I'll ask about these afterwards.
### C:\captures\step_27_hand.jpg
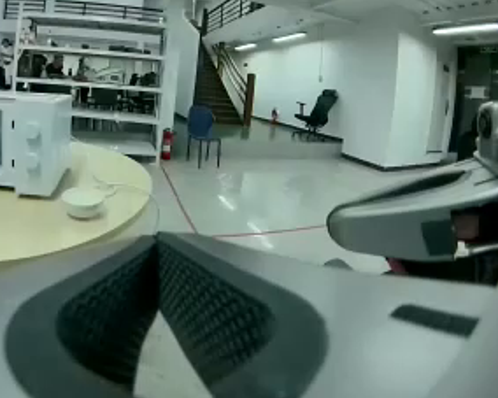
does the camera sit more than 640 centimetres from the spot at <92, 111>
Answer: Nope
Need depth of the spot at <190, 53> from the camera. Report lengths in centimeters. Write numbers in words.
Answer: Four hundred twenty-seven centimetres
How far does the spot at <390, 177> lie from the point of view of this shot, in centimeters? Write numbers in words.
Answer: Four hundred fifty-one centimetres
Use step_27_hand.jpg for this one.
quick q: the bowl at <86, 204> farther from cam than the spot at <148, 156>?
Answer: Nope
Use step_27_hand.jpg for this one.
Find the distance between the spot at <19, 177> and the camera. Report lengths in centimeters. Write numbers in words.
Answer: Forty-nine centimetres
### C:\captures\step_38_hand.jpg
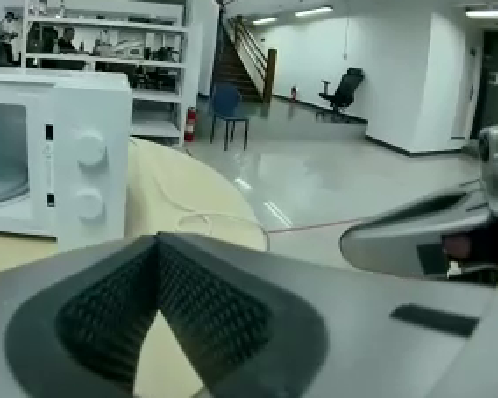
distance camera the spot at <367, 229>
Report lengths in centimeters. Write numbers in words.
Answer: Nineteen centimetres
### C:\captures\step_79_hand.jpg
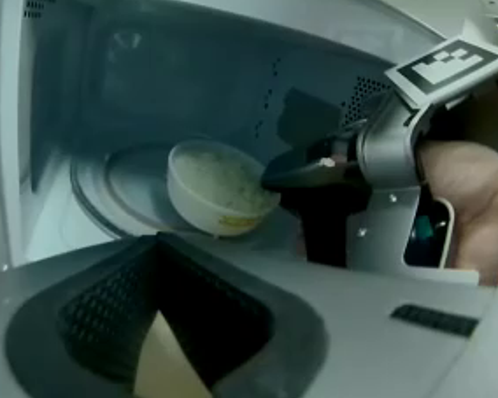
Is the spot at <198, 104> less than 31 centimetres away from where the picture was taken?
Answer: Nope
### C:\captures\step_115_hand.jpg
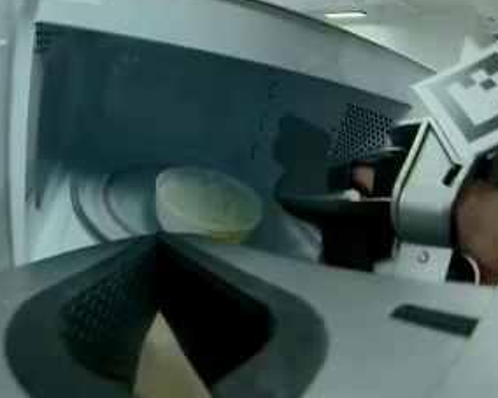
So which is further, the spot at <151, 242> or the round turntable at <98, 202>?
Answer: The round turntable at <98, 202>
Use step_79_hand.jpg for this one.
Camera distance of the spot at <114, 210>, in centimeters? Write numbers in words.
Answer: Twenty-two centimetres
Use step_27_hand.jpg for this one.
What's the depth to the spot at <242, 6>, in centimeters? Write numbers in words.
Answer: Four hundred fifty-six centimetres
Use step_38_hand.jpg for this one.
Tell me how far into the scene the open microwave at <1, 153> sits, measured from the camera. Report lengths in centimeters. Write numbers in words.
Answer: Forty-four centimetres
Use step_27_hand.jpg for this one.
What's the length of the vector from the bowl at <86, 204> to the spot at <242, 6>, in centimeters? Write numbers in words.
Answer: Five hundred sixty-three centimetres
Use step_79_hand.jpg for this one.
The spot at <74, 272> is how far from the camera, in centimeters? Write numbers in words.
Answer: Seven centimetres
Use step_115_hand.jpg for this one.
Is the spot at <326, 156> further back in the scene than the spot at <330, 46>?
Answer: Yep
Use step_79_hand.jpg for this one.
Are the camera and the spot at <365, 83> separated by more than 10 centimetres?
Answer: Yep
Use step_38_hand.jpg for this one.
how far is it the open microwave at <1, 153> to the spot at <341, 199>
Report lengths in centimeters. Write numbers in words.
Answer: Two hundred seventy-three centimetres
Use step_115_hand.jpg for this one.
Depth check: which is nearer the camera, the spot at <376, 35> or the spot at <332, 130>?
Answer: The spot at <332, 130>
